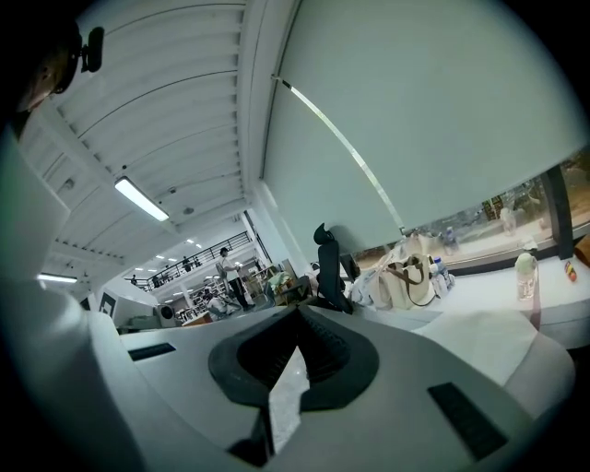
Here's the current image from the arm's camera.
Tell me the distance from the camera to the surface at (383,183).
Its depth is about 70.9 cm.
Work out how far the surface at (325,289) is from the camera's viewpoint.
Estimated at 119.9 cm.
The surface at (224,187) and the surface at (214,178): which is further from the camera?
The more distant is the surface at (224,187).
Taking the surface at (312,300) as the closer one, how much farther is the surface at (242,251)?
By about 341.5 cm.
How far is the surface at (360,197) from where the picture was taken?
90.2 cm or so.
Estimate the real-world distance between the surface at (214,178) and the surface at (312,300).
Around 266.9 cm, point to point.
